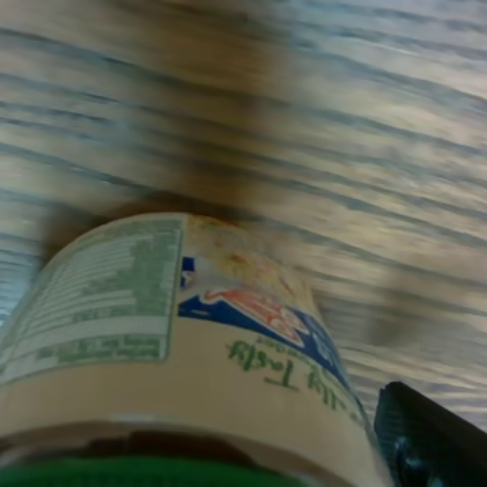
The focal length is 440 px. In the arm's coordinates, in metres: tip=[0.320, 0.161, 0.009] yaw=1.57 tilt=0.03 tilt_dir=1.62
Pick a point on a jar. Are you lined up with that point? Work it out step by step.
Jar: at (176, 337)
Going straight down, the gripper lands at: (197, 356)
Offset right in the image ≈ -0.004 m
Offset up in the image ≈ 0.035 m
Image right, in the arm's axes = (cos(yaw), sin(yaw)) = (cos(1.57), sin(1.57)) = (0.001, 1.000)
Image up, in the arm's axes = (-sin(yaw), cos(yaw)) = (-1.000, 0.001)
Move = offset right · image right + offset up · image up = -0.004 · (0.001, 1.000) + 0.035 · (-1.000, 0.001) = (-0.035, -0.004) m
Target = tip + move = (0.320, 0.161) + (-0.035, -0.004) = (0.285, 0.157) m
Distance to move = √((-0.035)² + (-0.004)²) = 0.035 m
Lined up (within 0.02 m)? 0.035 ≥ 0.02, so no
